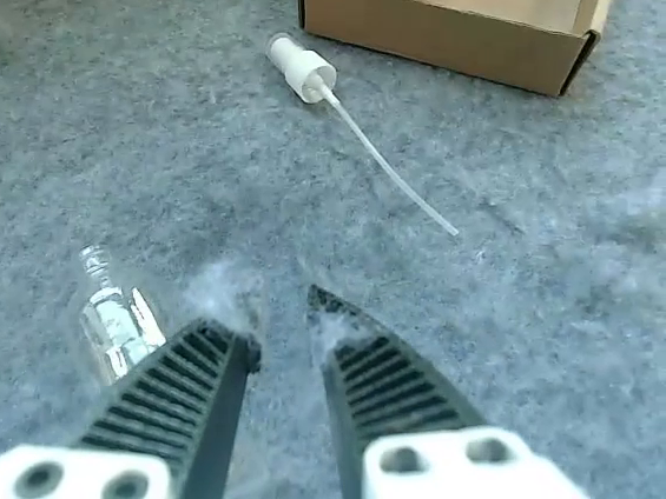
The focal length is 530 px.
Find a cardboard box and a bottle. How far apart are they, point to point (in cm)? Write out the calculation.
Cardboard box: pixel (460, 10), depth ≈ 26.3 cm
Bottle: pixel (119, 317), depth ≈ 22.8 cm
Difference across the image ≈ 21.3 cm
Depth difference = 26.3 − 22.8 = 3.5 cm
Total distance = √(difference across the image² + depth difference²) = √(21.3² + 3.5²) = 21.6 cm
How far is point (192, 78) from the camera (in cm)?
30.8
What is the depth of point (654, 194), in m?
0.244
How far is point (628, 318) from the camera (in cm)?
21.4
